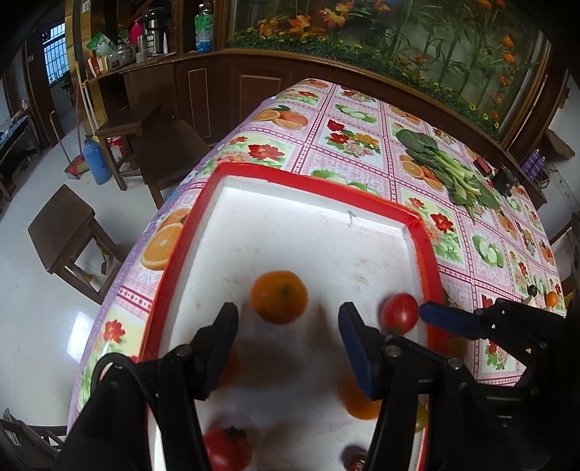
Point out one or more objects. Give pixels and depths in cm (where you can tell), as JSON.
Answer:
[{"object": "blurred red tomato", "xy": [399, 313], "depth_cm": 14.5}, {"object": "small orange fruit", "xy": [551, 299]}, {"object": "red fruit", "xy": [226, 447]}]

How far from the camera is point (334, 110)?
1.148 ft

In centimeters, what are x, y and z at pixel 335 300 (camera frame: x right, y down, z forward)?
(3.7, 3.9, 16.3)

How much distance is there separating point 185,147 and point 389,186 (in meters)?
0.732

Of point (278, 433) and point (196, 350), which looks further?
point (278, 433)

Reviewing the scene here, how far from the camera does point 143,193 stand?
1134mm

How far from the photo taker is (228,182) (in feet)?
0.631

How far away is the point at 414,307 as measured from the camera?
14.5 cm

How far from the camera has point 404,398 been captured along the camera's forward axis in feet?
0.164

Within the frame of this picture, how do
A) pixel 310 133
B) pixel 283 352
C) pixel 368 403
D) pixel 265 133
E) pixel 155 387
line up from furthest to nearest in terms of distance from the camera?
1. pixel 310 133
2. pixel 265 133
3. pixel 283 352
4. pixel 368 403
5. pixel 155 387

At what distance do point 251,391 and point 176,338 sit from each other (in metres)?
0.061

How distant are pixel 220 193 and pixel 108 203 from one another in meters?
1.416

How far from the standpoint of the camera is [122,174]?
1.064 metres

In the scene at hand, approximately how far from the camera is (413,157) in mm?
310

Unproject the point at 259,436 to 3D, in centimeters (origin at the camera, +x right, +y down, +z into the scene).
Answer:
(-1.8, 11.9, 10.4)

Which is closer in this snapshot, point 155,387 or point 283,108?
point 155,387

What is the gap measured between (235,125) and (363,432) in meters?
1.460

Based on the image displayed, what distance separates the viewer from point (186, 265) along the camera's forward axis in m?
0.149
